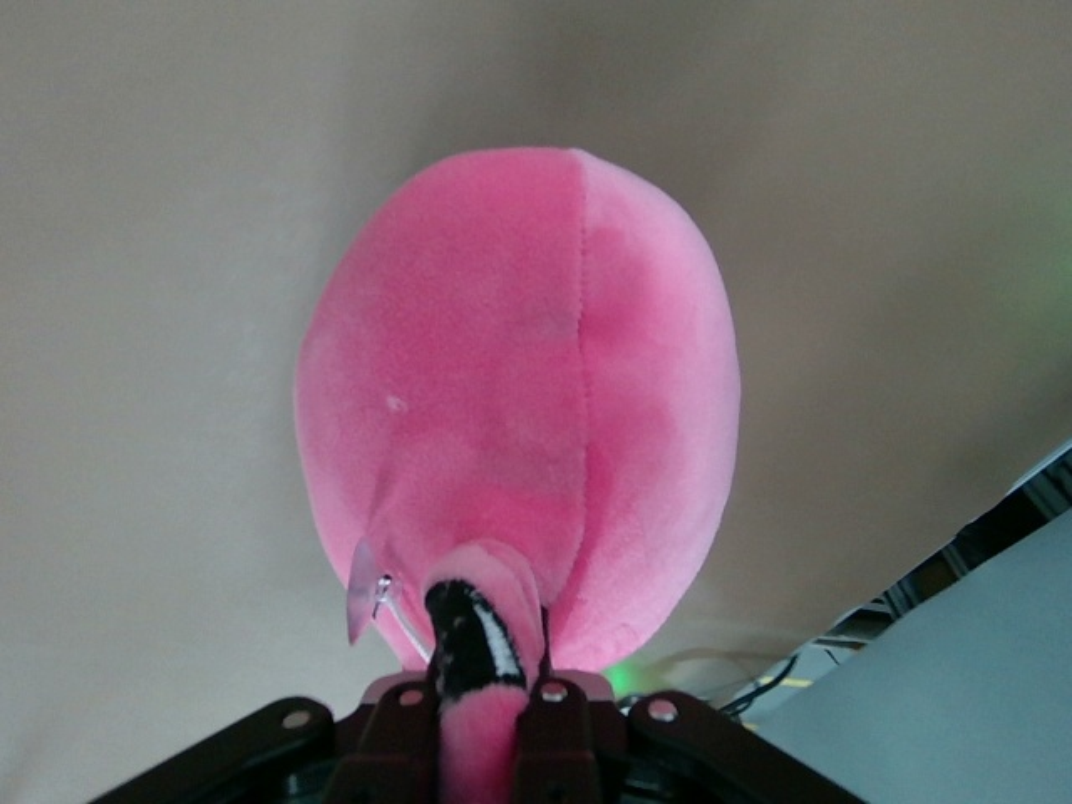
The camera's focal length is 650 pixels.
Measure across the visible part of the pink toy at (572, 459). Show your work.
Physical span: about 12.2 cm
Edge pixels: (314, 511), (736, 427)
Span in pixels = sqrt((736 - 314)^2 + (511 - 427)^2) = 430 px
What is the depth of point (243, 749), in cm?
10.1
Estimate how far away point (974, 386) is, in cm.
63.5
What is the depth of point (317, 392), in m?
0.180
